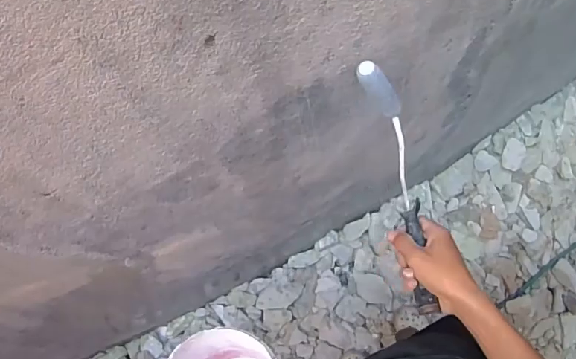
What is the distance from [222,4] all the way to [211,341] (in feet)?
1.543

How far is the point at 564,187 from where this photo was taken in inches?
60.14

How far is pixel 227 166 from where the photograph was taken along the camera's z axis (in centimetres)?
72.9

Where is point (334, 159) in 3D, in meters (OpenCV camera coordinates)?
(0.098, -0.041, 0.967)

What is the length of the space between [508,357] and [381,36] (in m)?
0.451

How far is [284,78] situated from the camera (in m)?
0.598

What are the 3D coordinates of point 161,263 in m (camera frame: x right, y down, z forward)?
(-0.271, 0.183, 0.953)

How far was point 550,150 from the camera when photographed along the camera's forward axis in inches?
61.16

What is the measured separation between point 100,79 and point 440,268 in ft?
1.335

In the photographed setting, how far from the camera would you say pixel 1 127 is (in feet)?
1.300

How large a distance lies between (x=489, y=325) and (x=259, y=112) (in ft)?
1.339

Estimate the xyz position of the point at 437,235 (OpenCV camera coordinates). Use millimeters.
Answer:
(173, 67, 515)

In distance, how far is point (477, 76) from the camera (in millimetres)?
980

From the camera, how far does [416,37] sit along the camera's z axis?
0.668m

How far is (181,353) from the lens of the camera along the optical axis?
2.057ft

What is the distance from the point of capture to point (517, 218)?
5.003 feet

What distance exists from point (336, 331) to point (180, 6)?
1288mm
